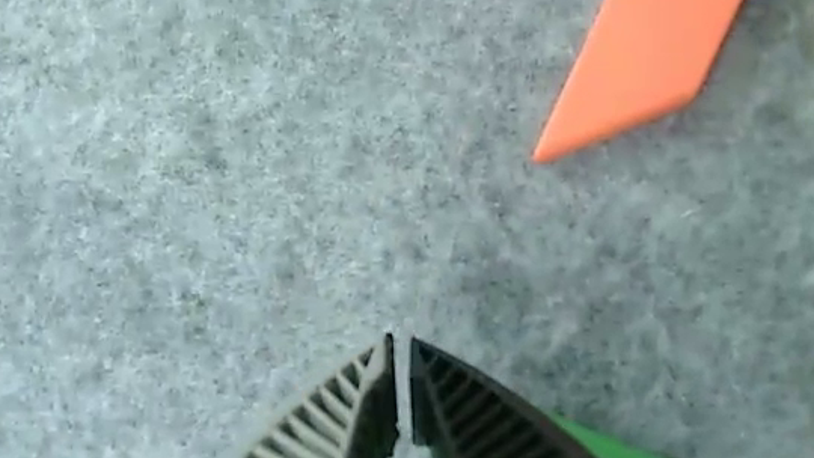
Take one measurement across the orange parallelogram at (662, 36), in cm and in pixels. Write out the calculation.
Physical span ≈ 2.5 cm
Endpoints: (600, 6), (714, 61)
Span in pixels = √((714 - 600)² + (61 - 6)²) = 127 px
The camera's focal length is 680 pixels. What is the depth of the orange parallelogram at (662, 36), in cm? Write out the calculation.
Distance = focal length · physical span / span in pixels = 680 · 2.5 / 127 = 13.4 cm
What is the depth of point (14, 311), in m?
0.170
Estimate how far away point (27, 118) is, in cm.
17.2
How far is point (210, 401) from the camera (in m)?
0.158
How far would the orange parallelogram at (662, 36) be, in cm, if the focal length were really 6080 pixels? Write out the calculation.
Distance = focal length · physical span / span in pixels = 6080 · 2.5 / 127 = 119.7 cm
